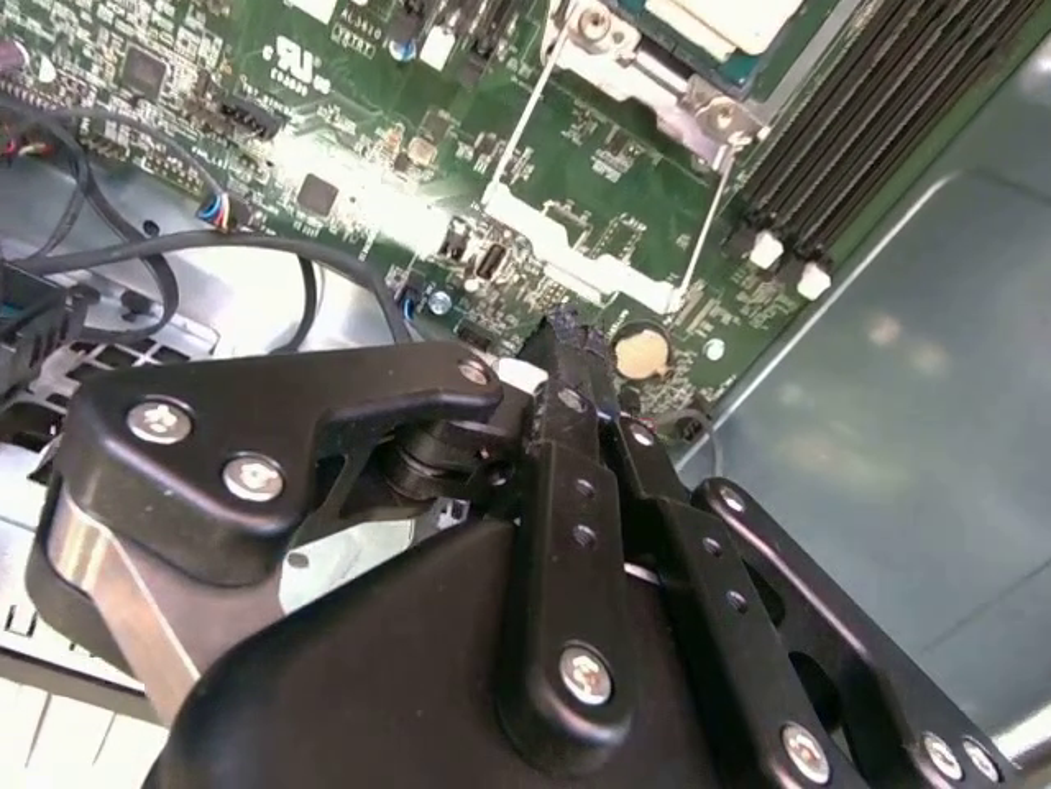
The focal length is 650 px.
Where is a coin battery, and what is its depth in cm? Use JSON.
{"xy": [637, 349], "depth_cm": 23.3}
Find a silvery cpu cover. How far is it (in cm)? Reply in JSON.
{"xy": [647, 81], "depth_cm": 18.7}
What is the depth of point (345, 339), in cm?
25.2
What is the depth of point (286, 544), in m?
0.069
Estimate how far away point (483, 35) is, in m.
0.182
